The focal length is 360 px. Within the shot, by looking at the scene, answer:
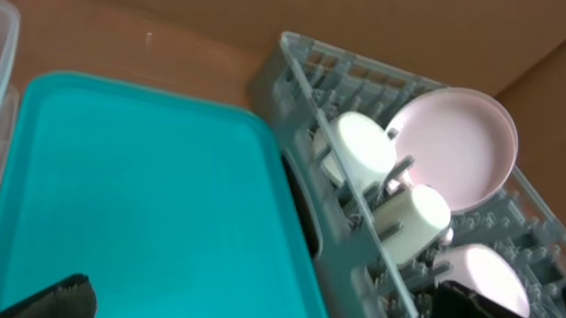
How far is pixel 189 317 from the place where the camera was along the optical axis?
31.2 centimetres

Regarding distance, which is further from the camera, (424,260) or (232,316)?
(424,260)

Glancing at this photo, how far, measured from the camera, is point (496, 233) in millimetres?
675

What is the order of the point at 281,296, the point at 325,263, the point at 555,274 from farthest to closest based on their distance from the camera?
the point at 555,274 > the point at 325,263 > the point at 281,296

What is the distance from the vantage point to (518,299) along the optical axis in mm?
437

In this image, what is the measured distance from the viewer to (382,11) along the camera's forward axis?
68.3 centimetres

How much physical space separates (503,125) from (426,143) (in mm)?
105

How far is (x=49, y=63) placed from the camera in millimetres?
406

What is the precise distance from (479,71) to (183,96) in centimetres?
75.1

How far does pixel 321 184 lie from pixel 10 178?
31.7 centimetres

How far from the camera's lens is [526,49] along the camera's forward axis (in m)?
0.868

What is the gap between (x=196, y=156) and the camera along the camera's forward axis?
17.10 inches

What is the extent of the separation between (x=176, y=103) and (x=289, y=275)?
25.9 centimetres

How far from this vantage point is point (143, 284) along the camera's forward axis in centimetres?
30.8

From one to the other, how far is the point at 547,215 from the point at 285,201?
518 mm

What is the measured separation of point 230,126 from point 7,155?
265 millimetres

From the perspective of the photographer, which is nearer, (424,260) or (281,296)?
(281,296)

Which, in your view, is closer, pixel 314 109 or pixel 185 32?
pixel 314 109

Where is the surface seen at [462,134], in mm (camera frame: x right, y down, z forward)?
(265, -35, 538)

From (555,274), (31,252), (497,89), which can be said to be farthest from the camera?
(497,89)

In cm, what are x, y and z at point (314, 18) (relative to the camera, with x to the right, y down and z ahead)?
(5.6, -25.7, 65.6)

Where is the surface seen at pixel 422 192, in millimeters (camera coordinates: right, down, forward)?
(165, 41, 431)

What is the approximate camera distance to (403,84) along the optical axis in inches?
28.77
